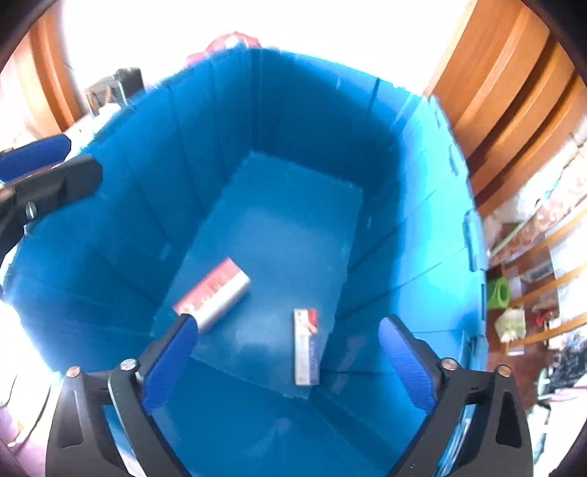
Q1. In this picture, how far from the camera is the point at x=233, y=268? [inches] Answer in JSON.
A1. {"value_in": 12.9}

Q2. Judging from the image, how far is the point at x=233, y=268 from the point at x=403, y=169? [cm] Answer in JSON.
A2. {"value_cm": 32.3}

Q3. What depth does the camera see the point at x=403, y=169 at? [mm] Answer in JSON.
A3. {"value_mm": 336}

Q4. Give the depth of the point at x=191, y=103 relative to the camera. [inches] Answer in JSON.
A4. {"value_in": 10.2}

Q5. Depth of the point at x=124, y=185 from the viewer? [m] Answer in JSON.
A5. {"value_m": 0.208}

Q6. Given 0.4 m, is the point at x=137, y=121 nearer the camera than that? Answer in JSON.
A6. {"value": true}

